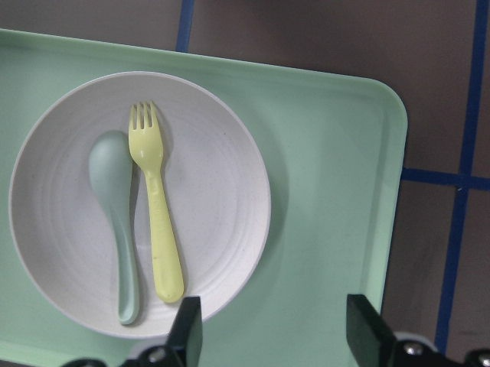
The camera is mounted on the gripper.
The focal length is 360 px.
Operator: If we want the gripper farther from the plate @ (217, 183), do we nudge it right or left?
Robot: Right.
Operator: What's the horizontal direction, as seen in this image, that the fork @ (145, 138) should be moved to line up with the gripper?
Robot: Right.
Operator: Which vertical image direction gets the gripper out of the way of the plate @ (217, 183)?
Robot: Down.
